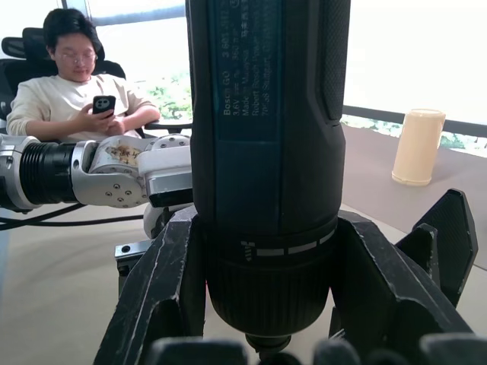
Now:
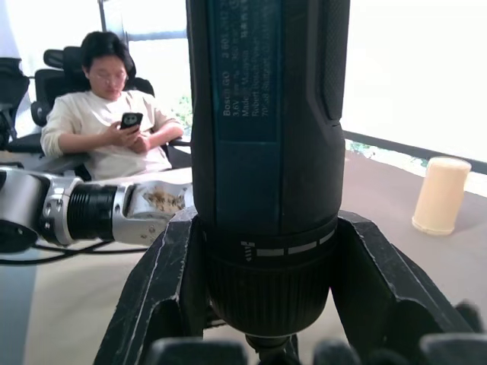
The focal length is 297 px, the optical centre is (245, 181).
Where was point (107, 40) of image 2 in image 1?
[71, 17]
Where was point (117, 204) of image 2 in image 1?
[76, 160]
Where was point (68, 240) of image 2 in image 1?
[27, 204]
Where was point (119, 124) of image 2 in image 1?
[90, 108]
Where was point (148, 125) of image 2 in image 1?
[122, 109]
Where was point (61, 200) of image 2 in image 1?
[11, 157]
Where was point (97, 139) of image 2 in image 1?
[69, 125]
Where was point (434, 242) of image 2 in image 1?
[413, 193]
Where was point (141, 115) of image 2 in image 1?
[113, 98]
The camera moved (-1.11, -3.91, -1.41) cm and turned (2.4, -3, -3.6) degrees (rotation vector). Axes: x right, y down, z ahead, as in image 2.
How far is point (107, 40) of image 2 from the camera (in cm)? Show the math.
Match in image 1: (71, 17)
Lens distortion: small
With the camera's turn undone = (71, 17) rotated by (-2.4, 3, 3.6) degrees = (104, 28)
Parallax in y = 28 - 40 = -12 px
Pixels from centre = 28 - 181 = -153 px
Depth = (focal length * move down - pixels from centre * move ahead) / parallax = (297 * (-3.91) - (-153) * (-1.41)) / (-12) = (-1161.27 - 215.73) / (-12) = -1377 / (-12) = 114.8 cm
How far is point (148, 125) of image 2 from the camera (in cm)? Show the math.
Match in image 1: (122, 109)
Lens distortion: small
With the camera's turn undone = (122, 109) rotated by (-2.4, 3, 3.6) degrees = (145, 116)
Parallax in y = 116 - 125 = -9 px, too small to triangulate
Depth: about 128.3 cm
